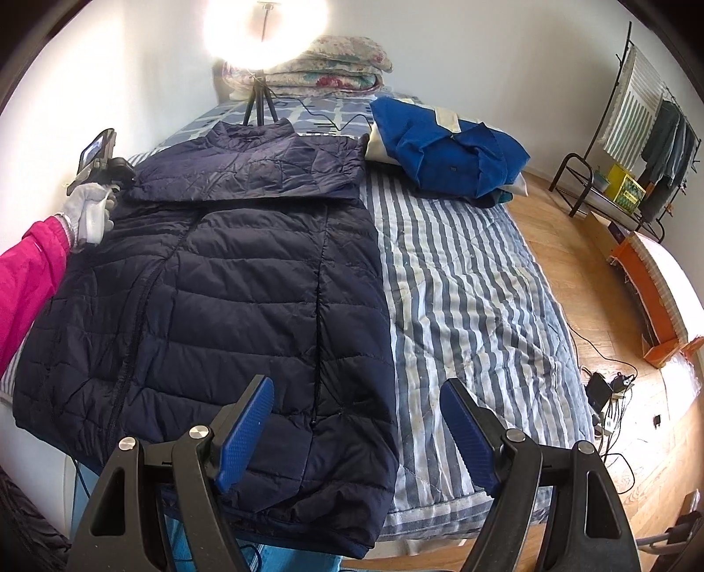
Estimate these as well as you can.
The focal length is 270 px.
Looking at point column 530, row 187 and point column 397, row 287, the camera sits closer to point column 397, row 287.
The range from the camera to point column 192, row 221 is 32 centimeters.
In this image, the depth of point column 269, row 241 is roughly 30 centimeters.
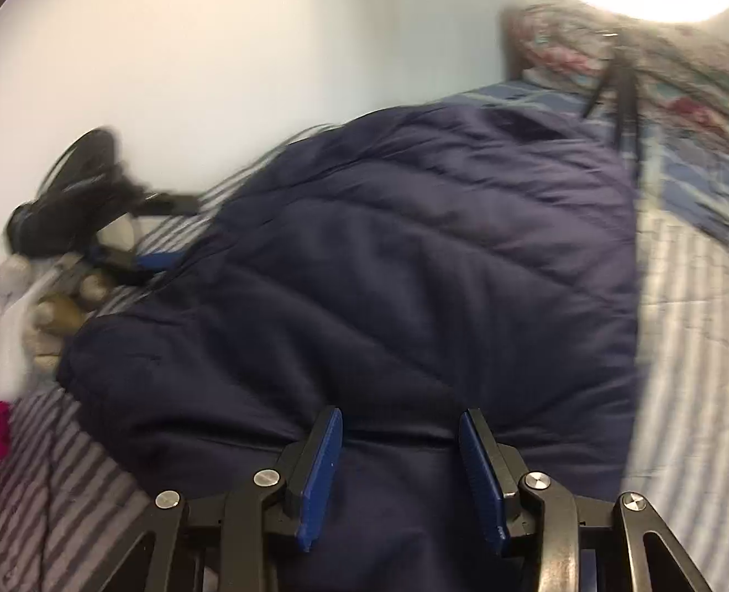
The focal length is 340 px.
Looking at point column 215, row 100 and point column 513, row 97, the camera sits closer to point column 215, row 100.
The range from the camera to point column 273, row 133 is 40 centimeters.
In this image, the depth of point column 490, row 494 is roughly 7 centimeters.
